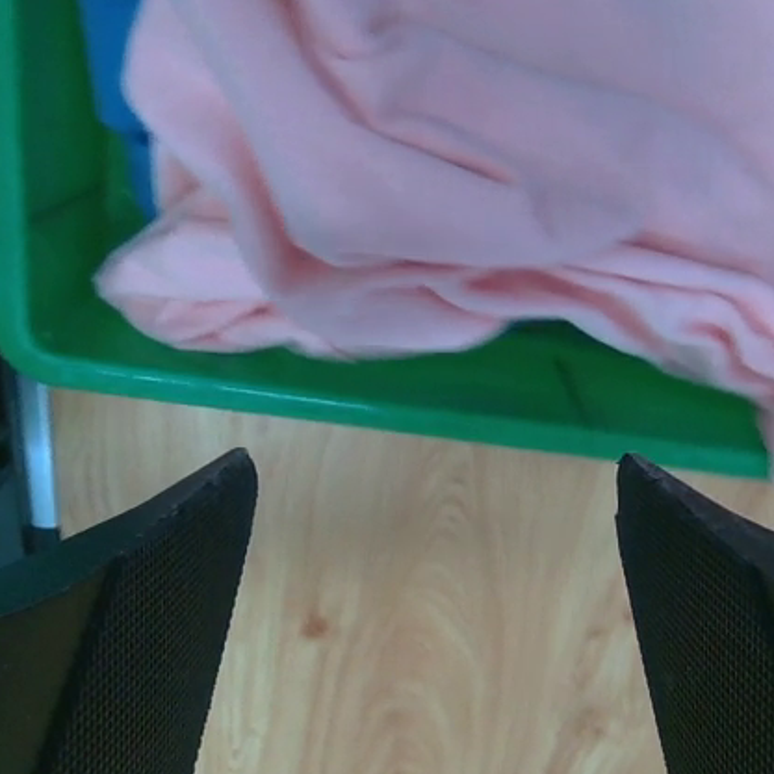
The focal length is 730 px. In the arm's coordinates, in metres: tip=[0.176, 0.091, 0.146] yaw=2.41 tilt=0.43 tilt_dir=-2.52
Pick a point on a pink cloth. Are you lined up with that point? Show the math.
Pink cloth: at (724, 151)
Spot straight below the gripper: (409, 340)
Gap right in the image ≈ 0.099 m
Gap up in the image ≈ 0.051 m
Image right, in the arm's axes = (cos(yaw), sin(yaw)) = (cos(2.41), sin(2.41)) = (-0.744, 0.668)
Image up, in the arm's axes = (-sin(yaw), cos(yaw)) = (-0.668, -0.744)
Move = gap right * image right + gap up * image up = 0.099 * (-0.744, 0.668) + 0.051 * (-0.668, -0.744) = (-0.108, 0.028) m
Goal = tip + move = (0.176, 0.091) + (-0.108, 0.028) = (0.068, 0.119) m
Length of the move = sqrt((-0.108)^2 + 0.028^2) = 0.112 m
Lined up (within 0.02 m)? 0.112 >= 0.02, so no
